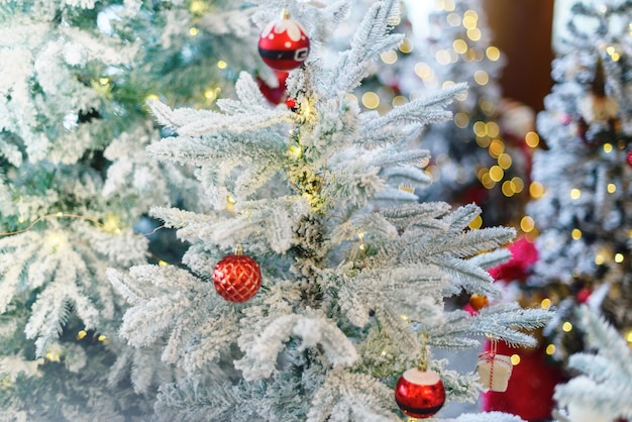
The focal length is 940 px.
The white gift box ornament at (494, 371) lies at a distance from the point at (159, 22) of about 72 cm.
Given the point at (411, 277) and the white gift box ornament at (494, 371), the farther one from the lens is the white gift box ornament at (494, 371).
Measured from the camera, the point at (159, 22) is 145 cm away.
The z-distance from the camera to the red bauble ornament at (284, 44) is 102 cm.
The z-distance from the camera to the point at (179, 46) is 146 cm.
The camera is separated from the point at (372, 352) by 115 cm.
